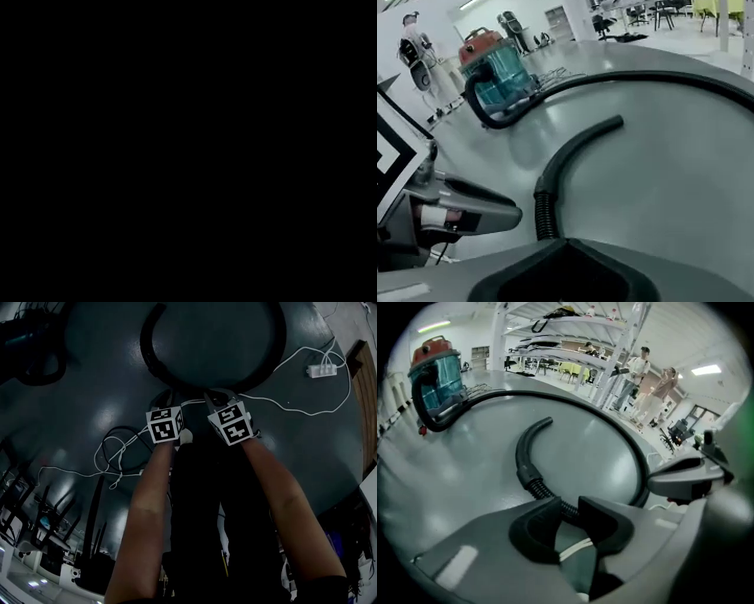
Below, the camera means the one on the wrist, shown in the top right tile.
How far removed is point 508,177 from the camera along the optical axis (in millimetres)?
462

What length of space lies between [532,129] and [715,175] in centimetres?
57.7

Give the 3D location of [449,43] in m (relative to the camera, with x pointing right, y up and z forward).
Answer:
(-2.135, 2.013, 2.264)

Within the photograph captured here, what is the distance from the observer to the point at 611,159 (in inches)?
14.03

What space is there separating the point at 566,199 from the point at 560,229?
0.07 meters

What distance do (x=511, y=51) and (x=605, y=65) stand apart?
533 mm

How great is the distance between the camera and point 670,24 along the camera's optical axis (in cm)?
248.1

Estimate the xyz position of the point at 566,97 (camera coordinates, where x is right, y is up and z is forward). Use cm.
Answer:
(0.4, 23.9, 69.6)

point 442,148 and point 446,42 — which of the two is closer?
point 442,148

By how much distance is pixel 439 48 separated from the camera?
2.22m

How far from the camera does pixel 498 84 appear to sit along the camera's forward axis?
702 millimetres

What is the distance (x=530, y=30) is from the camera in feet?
13.75

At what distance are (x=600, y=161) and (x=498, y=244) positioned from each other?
0.991 ft

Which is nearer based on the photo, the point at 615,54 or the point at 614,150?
the point at 614,150

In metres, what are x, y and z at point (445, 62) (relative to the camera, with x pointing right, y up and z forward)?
(-1.990, 1.497, 2.106)

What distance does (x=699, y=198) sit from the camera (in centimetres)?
21.6

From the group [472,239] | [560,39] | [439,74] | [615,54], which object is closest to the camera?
[472,239]

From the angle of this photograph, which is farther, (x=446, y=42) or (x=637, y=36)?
(x=446, y=42)

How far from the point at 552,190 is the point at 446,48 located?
355.2 centimetres

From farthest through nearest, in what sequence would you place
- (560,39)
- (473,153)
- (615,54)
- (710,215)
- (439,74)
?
(560,39), (439,74), (615,54), (473,153), (710,215)

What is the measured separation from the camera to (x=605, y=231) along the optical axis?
0.25 m

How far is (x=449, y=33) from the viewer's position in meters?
2.18

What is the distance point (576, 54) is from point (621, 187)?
1528mm
